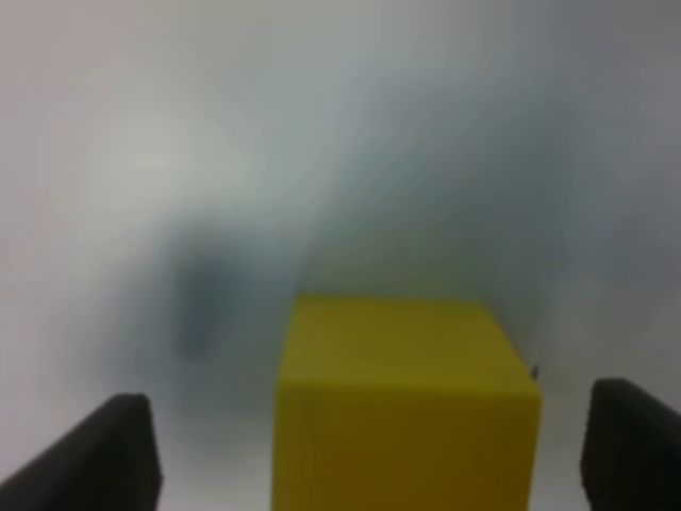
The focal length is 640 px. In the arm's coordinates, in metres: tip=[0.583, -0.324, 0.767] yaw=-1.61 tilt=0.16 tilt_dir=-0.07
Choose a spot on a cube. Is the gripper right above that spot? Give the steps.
Cube: pixel (404, 409)
Going straight down, the gripper lands at: (363, 424)
Offset right in the image ≈ 0.004 m
Offset up in the image ≈ 0.014 m
Image right, in the arm's axes = (cos(yaw), sin(yaw)) = (cos(-1.61), sin(-1.61)) = (-0.039, -0.999)
Image up, in the arm's axes = (-sin(yaw), cos(yaw)) = (0.999, -0.039)
Move = offset right × image right + offset up × image up = 0.004 × (-0.039, -0.999) + 0.014 × (0.999, -0.039) = (0.014, -0.005) m
Target = tip + move = (0.583, -0.324) + (0.014, -0.005) = (0.597, -0.329) m
Length of the move = √(0.014² + (-0.005)²) = 0.015 m
Lined up (within 0.02 m)? 0.015 < 0.02, so yes
